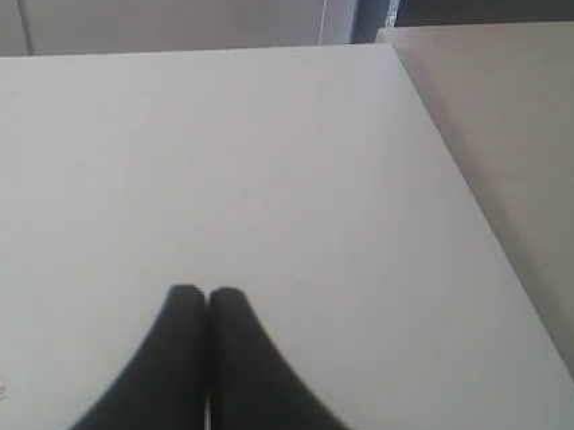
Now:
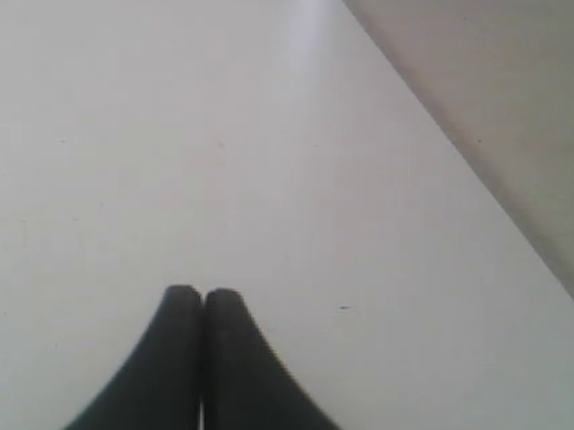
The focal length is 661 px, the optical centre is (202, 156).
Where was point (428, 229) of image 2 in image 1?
[489, 378]
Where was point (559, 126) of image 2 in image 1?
out of view
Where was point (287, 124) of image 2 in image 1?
[360, 255]
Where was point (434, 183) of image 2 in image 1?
[497, 323]
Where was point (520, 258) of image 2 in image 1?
[573, 411]
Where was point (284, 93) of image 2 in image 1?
[357, 216]
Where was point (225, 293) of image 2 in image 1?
on the gripper
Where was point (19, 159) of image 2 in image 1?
[132, 309]
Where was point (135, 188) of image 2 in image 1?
hidden
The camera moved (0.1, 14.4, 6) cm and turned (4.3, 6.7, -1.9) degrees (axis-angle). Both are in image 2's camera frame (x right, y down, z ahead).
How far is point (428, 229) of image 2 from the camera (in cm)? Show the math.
Match in image 1: (489, 378)
Lens distortion: small
Corrected for the turn = (489, 378) rotated by (-4.3, -6.7, 1.9) degrees = (400, 432)
Disparity in y = 432 - 229 = 203 px
Pixels from centre = 432 - 156 = 276 px
Depth = (focal length * move down - pixels from centre * move ahead) / disparity = (661 * 14.4 - 276 * 6) / 203 = (9518.4 - 1656) / 203 = 7862.4 / 203 = 38.7 cm
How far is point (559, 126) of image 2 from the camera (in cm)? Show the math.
Match in image 1: out of view, so can't triangulate
Depth: about 52.3 cm
